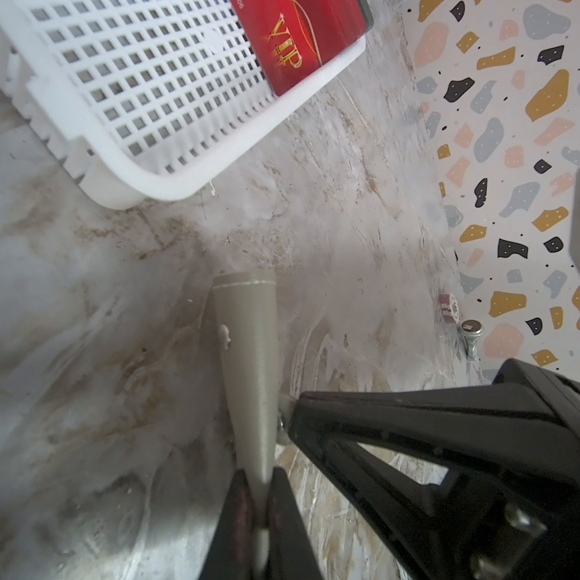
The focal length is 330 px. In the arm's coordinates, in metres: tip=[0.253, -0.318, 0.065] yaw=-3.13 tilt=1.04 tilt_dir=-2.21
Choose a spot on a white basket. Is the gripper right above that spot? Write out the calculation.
White basket: at (137, 85)
Going straight down, the gripper lands at: (168, 465)
Error right in the picture: about -0.032 m
Error up in the picture: about 0.148 m
Picture right, in the arm's axes = (cos(yaw), sin(yaw)) = (cos(-3.13), sin(-3.13)) = (-1.000, -0.012)
Picture up, in the arm's axes = (-sin(yaw), cos(yaw)) = (0.012, -1.000)
Move = error right * picture right + error up * picture up = -0.032 * (-1.000, -0.012) + 0.148 * (0.012, -1.000) = (0.034, -0.148) m
Goal = tip + move = (0.253, -0.318) + (0.034, -0.148) = (0.287, -0.466) m
Distance to move = sqrt(0.034^2 + (-0.148)^2) = 0.152 m
Lined up (within 0.02 m)? 0.152 >= 0.02, so no
